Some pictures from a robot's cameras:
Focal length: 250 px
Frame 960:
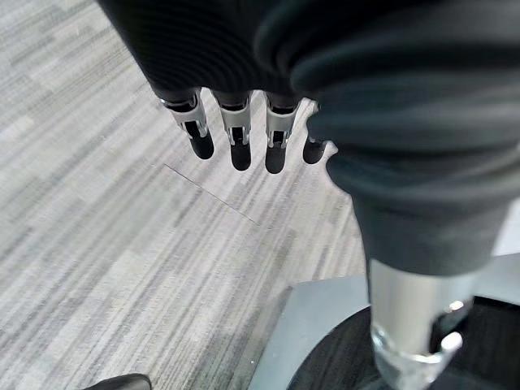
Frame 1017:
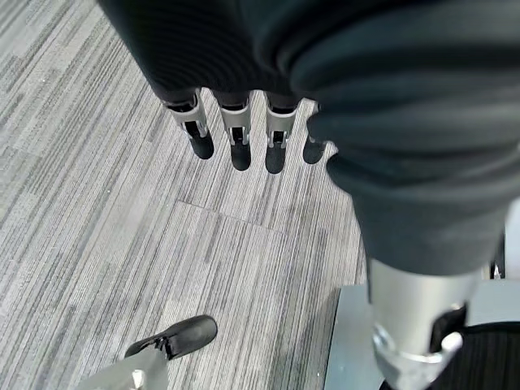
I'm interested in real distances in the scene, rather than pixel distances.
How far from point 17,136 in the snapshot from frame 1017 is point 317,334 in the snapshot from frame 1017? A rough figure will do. 80 centimeters
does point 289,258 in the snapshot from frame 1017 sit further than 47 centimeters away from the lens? Yes
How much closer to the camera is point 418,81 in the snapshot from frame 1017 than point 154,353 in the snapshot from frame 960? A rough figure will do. 47 centimeters
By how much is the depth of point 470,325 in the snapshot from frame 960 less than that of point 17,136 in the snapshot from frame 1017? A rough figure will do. 35 centimeters
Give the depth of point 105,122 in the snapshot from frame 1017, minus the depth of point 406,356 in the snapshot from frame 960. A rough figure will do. 53 centimeters
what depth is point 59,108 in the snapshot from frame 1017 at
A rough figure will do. 58 centimeters
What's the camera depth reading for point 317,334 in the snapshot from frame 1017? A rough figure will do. 60 centimeters
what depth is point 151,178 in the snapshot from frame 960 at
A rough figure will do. 60 centimeters
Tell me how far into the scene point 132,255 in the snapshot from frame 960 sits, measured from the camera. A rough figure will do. 54 centimeters
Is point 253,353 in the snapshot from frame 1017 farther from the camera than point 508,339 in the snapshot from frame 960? Yes
